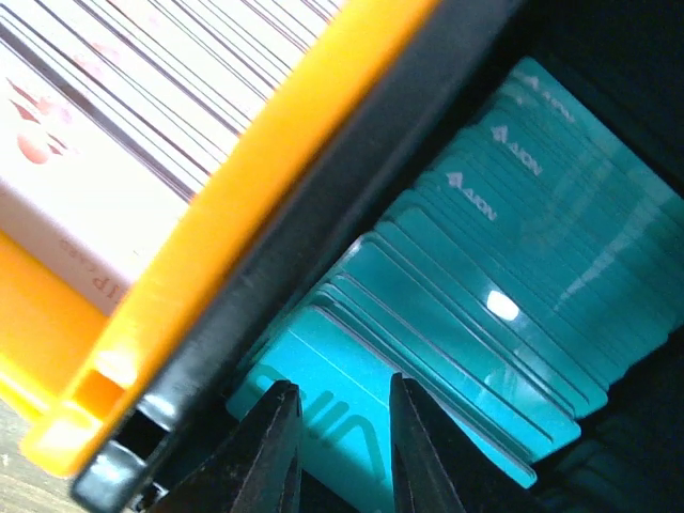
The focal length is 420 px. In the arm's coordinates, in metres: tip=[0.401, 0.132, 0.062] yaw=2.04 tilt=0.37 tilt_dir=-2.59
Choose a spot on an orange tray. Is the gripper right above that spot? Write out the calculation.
Orange tray: pixel (267, 182)
Where the gripper would land: (348, 360)
Error right in the picture ≈ -0.010 m
Error up in the picture ≈ 0.047 m
Picture right, in the arm's axes = (cos(yaw), sin(yaw)) = (cos(2.04), sin(2.04)) = (-0.452, 0.892)
Picture up, in the arm's axes = (-sin(yaw), cos(yaw)) = (-0.892, -0.452)
Move = error right × picture right + error up × picture up = -0.010 × (-0.452, 0.892) + 0.047 × (-0.892, -0.452) = (-0.037, -0.030) m
New position = tip + move = (0.401, 0.132) + (-0.037, -0.030) = (0.364, 0.102) m
Length of the move = √((-0.037)² + (-0.030)²) = 0.048 m
Lined up (within 0.02 m)? 0.048 ≥ 0.02, so no
